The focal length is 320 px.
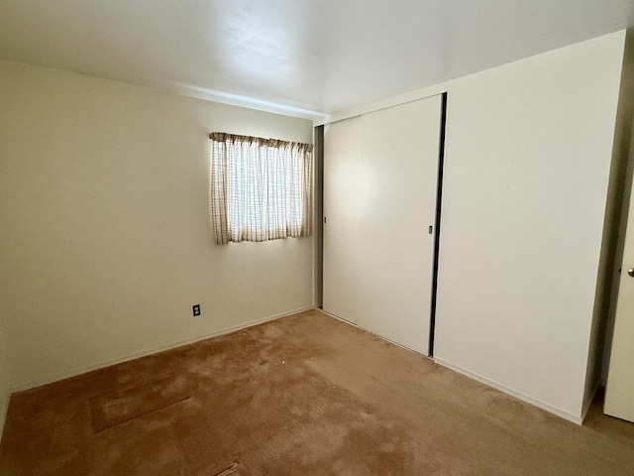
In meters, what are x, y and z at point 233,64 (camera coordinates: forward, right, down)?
(2.22, -0.59, -1.21)

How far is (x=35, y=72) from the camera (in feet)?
7.29

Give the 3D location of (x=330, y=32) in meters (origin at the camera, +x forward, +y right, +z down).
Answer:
(1.74, 0.07, -1.13)

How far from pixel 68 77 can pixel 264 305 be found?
262 centimetres

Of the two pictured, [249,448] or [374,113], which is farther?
[374,113]

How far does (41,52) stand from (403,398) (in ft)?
10.9

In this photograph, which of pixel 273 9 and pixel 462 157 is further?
pixel 462 157

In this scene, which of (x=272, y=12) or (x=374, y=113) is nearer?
(x=272, y=12)

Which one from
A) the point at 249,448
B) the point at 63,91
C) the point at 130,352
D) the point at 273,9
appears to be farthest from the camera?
the point at 130,352

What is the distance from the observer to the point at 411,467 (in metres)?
1.68

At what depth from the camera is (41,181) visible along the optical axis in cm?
229

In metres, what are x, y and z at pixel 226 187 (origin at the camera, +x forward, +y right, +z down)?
(3.08, -0.88, -0.49)

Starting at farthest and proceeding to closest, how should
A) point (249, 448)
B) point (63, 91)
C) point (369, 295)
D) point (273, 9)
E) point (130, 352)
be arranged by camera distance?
point (369, 295) > point (130, 352) > point (63, 91) > point (249, 448) > point (273, 9)

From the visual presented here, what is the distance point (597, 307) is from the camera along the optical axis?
201cm

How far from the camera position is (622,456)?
1.74 metres

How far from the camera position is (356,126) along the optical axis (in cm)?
331

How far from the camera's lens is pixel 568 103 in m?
1.92

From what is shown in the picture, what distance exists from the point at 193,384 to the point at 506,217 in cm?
260

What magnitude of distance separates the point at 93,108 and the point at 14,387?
213cm

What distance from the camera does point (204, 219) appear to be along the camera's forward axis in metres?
3.06

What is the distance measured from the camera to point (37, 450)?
1.79 meters

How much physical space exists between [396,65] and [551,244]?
1569 mm

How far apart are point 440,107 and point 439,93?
0.11 m
